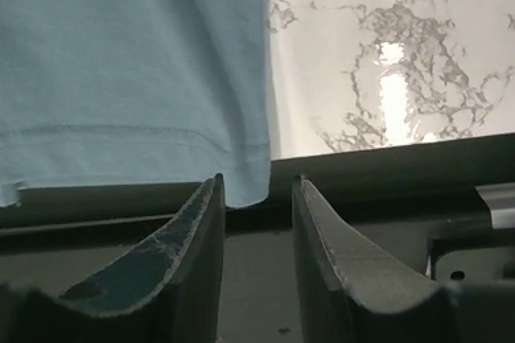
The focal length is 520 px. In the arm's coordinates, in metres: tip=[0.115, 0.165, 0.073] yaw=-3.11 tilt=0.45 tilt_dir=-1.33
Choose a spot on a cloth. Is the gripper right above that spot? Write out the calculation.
Cloth: pixel (56, 27)
Where the gripper would land: (274, 102)
Gap right in the picture ≈ -0.086 m
Gap up in the picture ≈ 0.031 m
Picture right, in the arm's axes = (cos(yaw), sin(yaw)) = (cos(-3.11), sin(-3.11)) = (-1.000, -0.032)
Picture up, in the arm's axes = (-sin(yaw), cos(yaw)) = (0.032, -1.000)
Move = gap right * picture right + gap up * picture up = -0.086 * (-1.000, -0.032) + 0.031 * (0.032, -1.000) = (0.087, -0.028) m
Goal = tip + move = (0.115, 0.165) + (0.087, -0.028) = (0.202, 0.137) m
Length of the move = sqrt(0.087^2 + (-0.028)^2) = 0.091 m
Lined up (within 0.02 m)? 0.091 >= 0.02, so no
